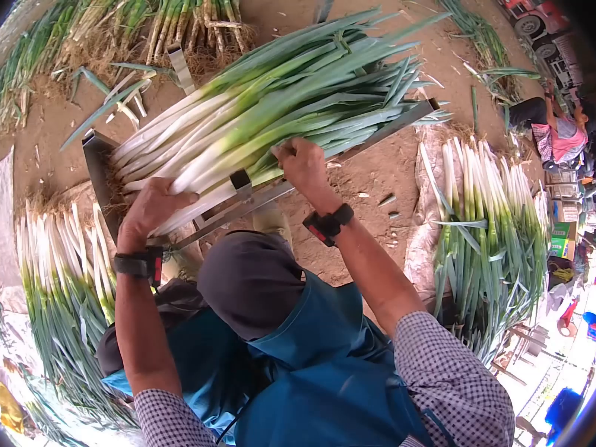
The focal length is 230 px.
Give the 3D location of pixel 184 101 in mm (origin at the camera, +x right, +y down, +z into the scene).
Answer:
(-248, -271, 411)

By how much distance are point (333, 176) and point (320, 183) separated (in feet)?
1.376

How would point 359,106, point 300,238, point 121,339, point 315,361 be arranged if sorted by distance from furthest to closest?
point 300,238 → point 359,106 → point 315,361 → point 121,339

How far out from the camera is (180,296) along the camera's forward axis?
50.4cm

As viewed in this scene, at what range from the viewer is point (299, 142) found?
0.383 m

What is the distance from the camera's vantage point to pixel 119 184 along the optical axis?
0.388 m

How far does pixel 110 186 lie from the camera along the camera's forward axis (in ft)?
1.191

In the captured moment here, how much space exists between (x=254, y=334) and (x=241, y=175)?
0.217 m

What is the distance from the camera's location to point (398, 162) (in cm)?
86.0

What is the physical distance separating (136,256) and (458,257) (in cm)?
115.1

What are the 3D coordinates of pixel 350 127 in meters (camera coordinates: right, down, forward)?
(0.104, -0.188, 0.413)

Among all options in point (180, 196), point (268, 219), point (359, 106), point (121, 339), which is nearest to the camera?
point (121, 339)

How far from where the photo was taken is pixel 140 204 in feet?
0.915

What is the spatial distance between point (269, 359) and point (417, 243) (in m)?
0.749

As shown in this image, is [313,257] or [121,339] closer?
[121,339]

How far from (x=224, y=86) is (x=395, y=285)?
1.716 ft

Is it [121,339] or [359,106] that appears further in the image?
[359,106]

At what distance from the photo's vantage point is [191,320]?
40.0 cm

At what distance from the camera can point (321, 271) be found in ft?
2.553

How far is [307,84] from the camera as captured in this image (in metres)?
0.410

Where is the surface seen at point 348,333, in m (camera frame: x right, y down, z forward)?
(0.079, 0.168, 0.316)

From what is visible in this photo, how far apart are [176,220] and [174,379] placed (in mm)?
320

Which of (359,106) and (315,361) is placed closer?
(315,361)
